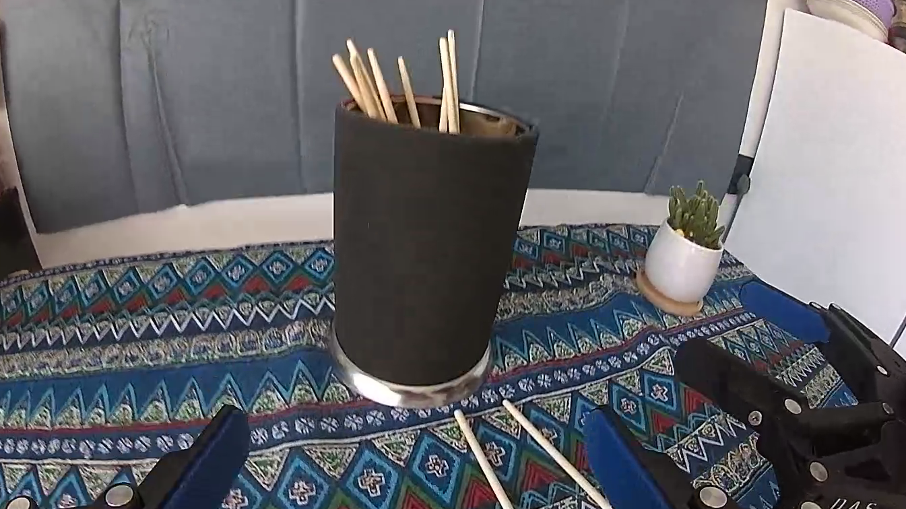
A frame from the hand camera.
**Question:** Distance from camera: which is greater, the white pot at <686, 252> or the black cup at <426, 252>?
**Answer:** The white pot, I'd say.

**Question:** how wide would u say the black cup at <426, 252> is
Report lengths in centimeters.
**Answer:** Around 9.6 centimeters, I'd say.

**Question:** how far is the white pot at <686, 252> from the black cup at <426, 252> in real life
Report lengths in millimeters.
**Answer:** I'd say 283 millimeters.

